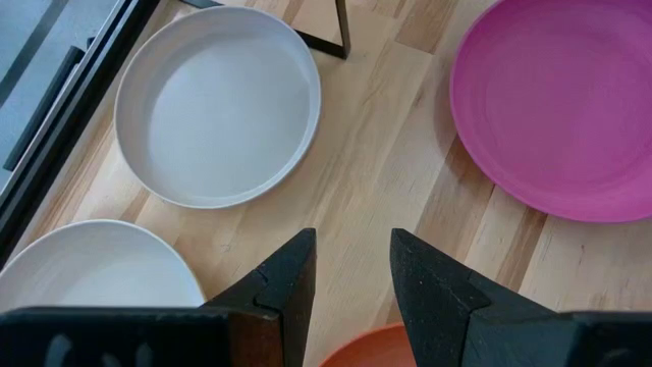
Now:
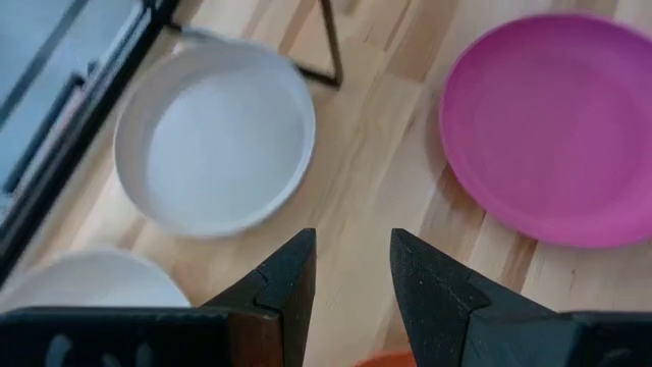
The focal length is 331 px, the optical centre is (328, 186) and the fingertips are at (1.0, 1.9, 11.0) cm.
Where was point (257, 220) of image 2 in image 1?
[261, 193]
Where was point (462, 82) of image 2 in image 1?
[474, 52]
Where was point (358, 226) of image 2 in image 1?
[363, 201]
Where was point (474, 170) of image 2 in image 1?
[483, 144]
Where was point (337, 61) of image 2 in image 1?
[345, 28]
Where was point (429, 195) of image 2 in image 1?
[437, 169]
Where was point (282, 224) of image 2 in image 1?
[288, 195]
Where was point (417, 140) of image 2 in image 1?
[425, 113]
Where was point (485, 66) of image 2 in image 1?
[499, 36]
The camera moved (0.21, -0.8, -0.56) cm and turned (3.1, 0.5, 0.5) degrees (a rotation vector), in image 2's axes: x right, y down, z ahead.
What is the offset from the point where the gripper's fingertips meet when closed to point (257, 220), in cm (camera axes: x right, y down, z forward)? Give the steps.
Match in image 1: (261, 193)
Lens distortion: small
Corrected for the turn = (261, 193) rotated by (-3.1, -0.5, -0.5) degrees = (258, 212)
Shift in y = 212 - 220 = -8 px, too small to triangulate
Estimated depth: about 27.9 cm
Right of the camera = (x - centre x) * depth / focal length = (257 - 328) * 27.9 / 331 = -6.0 cm
Down from the camera = (y - centre y) * depth / focal length = (220 - 186) * 27.9 / 331 = 2.9 cm
From the fingertips = (right, down, depth) - fingertips = (-6.0, 2.9, 27.9) - (1.0, 1.9, 11.0) = (-7.0, 1.0, 16.9) cm
If I closed now, would that point be between the fingertips? no
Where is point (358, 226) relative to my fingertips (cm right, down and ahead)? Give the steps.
Match in image 1: (363, 201)
Lens distortion: small
Corrected for the turn = (363, 201) rotated by (-3.1, -0.5, -0.5) degrees = (360, 219)
Shift in y = 219 - 226 = -7 px, too small to triangulate
Estimated depth: about 28.0 cm
Right of the camera = (x - centre x) * depth / focal length = (358 - 328) * 28.0 / 331 = 2.5 cm
Down from the camera = (y - centre y) * depth / focal length = (226 - 186) * 28.0 / 331 = 3.4 cm
From the fingertips = (right, down, depth) - fingertips = (2.5, 3.4, 28.0) - (1.0, 1.9, 11.0) = (1.5, 1.5, 17.0) cm
If I closed now, would that point be between the fingertips? no
